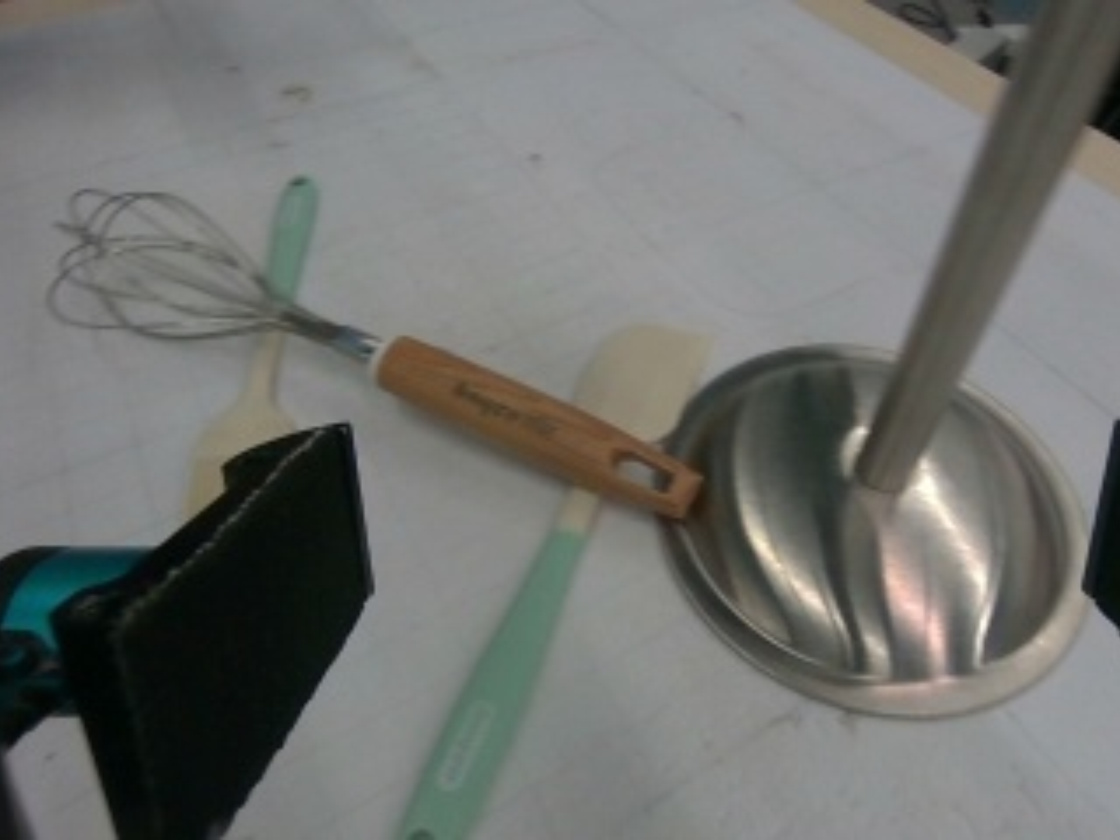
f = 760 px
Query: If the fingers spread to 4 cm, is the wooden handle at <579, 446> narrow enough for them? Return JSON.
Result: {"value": true}
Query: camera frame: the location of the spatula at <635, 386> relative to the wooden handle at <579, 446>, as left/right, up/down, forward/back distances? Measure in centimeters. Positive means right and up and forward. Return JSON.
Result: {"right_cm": 1.8, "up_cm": 2.1, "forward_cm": 4.4}
